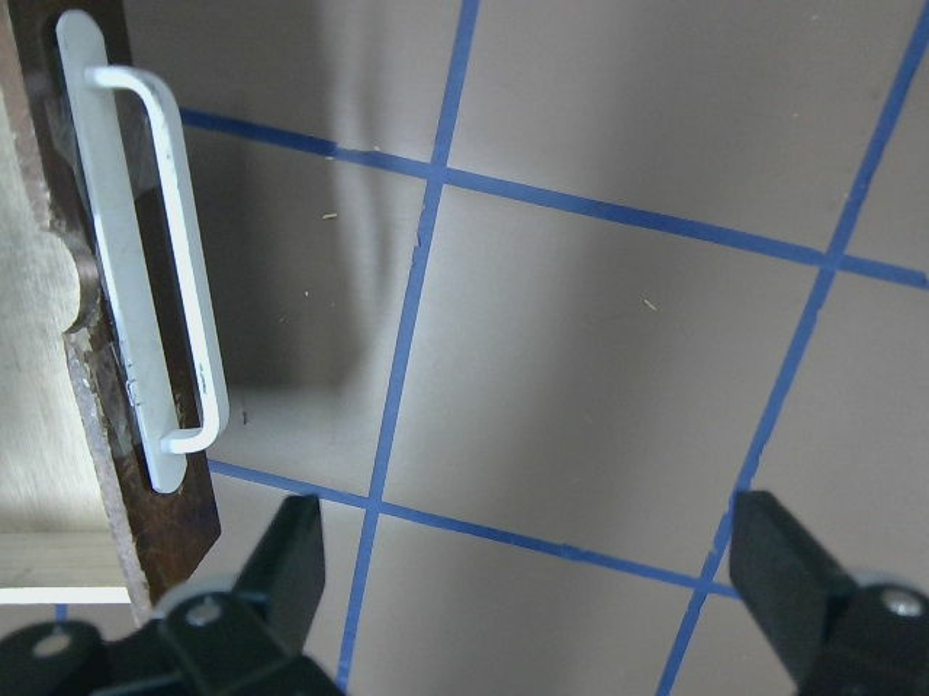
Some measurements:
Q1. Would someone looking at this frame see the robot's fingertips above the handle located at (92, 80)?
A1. No.

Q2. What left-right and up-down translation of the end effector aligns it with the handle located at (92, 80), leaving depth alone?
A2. Lining the jaws up with the handle located at (92, 80) requires a translation of 162 mm to the left and 117 mm up.

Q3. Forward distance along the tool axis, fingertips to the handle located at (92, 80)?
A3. The axial distance from the jaws to the handle located at (92, 80) is 124 mm.

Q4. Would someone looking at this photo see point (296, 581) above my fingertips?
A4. No.

